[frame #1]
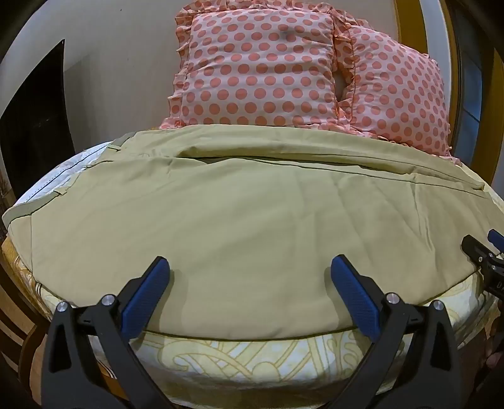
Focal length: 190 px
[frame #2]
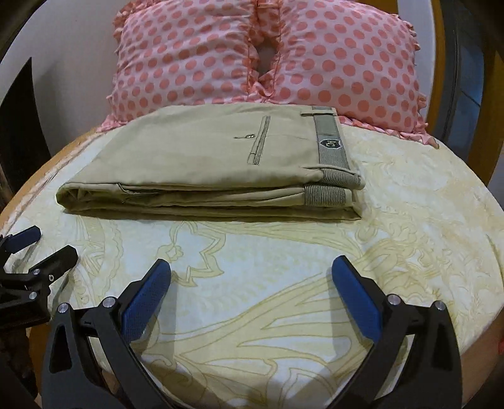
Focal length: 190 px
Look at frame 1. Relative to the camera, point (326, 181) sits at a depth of 20.1 cm.
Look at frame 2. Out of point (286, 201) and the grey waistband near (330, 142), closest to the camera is point (286, 201).
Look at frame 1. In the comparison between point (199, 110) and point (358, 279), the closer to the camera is point (358, 279).
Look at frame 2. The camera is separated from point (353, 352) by 6.9 cm.
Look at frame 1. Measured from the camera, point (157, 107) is 54.4 cm away.
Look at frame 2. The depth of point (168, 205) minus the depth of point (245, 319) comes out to 5.1 cm.
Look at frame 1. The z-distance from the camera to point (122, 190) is 19.4 cm.
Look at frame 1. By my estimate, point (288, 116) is 41.2 cm from the camera.
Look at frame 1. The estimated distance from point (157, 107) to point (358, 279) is 71.0 cm.
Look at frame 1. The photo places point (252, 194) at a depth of 17.8 cm.
